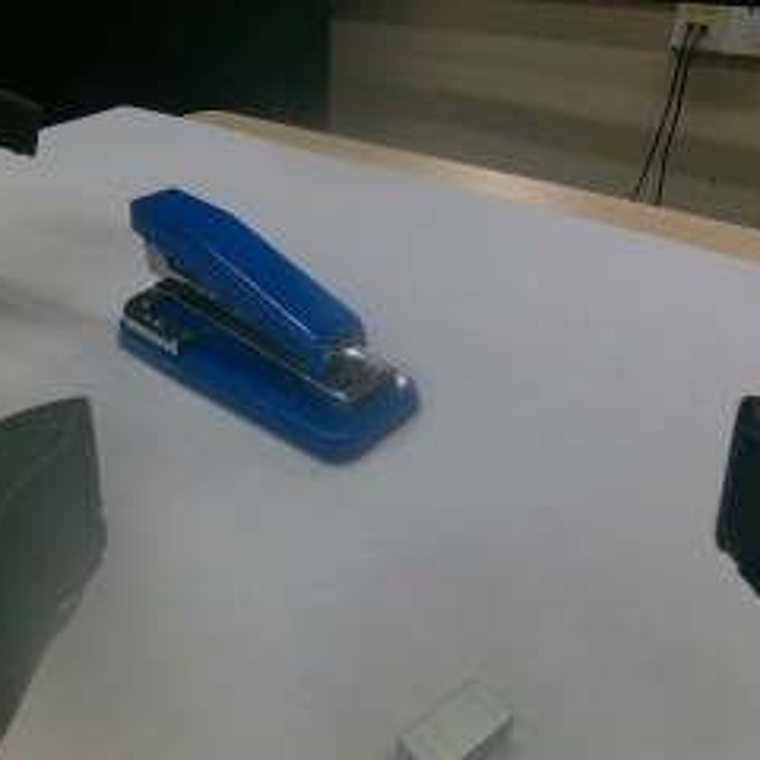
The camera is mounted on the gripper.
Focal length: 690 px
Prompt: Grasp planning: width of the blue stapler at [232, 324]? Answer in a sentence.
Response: The blue stapler at [232, 324] has a width of 56 mm.

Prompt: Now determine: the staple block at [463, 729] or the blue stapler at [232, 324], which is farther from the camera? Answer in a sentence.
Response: Comparing the staple block at [463, 729] with the blue stapler at [232, 324], the object at greater depth is the blue stapler.

